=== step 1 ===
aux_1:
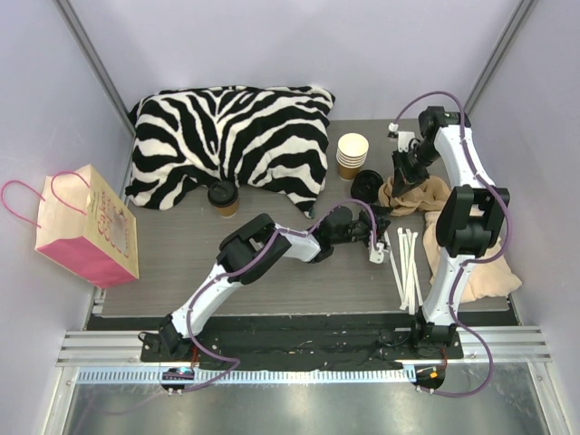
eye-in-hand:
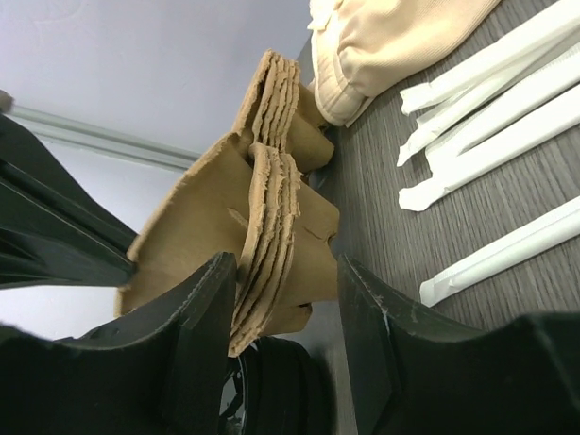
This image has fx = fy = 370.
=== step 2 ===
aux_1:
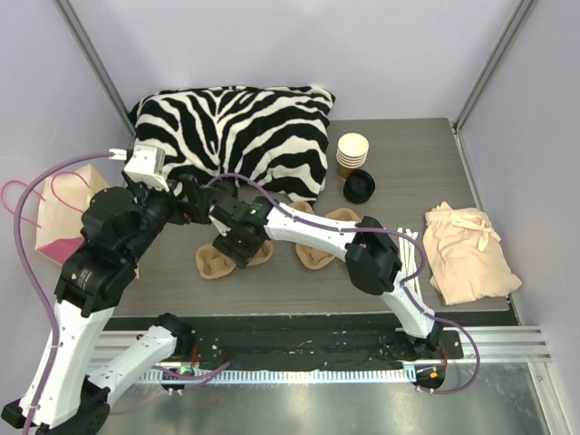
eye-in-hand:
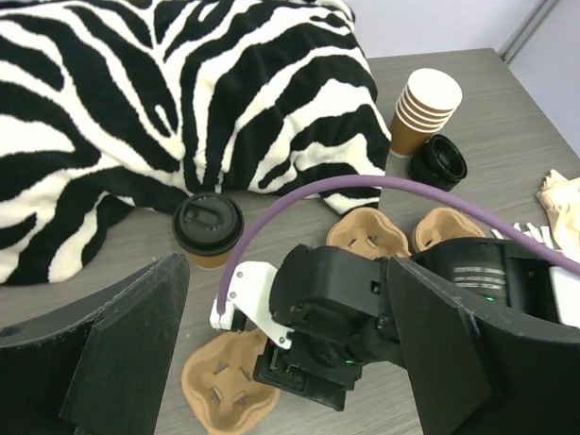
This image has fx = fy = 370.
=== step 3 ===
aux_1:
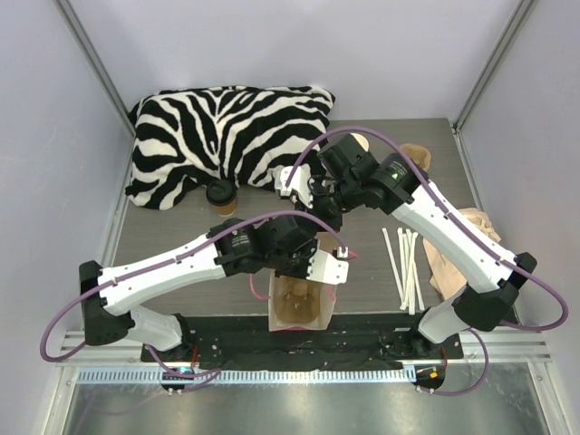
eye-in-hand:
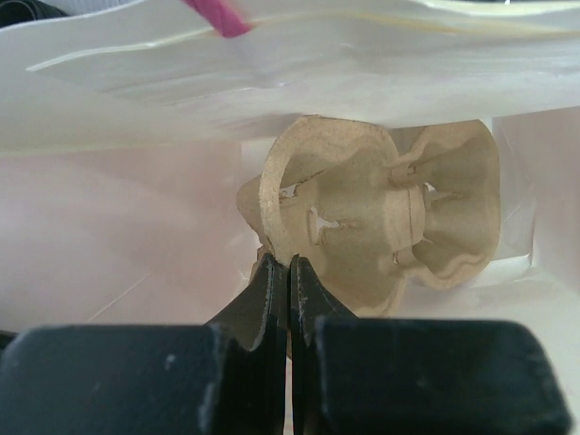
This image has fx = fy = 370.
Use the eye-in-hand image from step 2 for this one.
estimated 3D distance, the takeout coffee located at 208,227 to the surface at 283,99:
20.3 cm.
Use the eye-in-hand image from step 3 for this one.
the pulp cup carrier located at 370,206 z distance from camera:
19.3 cm.
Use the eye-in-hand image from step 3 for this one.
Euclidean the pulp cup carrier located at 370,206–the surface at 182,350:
16.9 cm.
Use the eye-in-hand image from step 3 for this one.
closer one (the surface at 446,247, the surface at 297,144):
The surface at 297,144.
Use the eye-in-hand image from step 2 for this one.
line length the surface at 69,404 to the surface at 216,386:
43.1 cm.
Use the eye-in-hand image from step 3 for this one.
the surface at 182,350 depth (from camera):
3.3 cm.
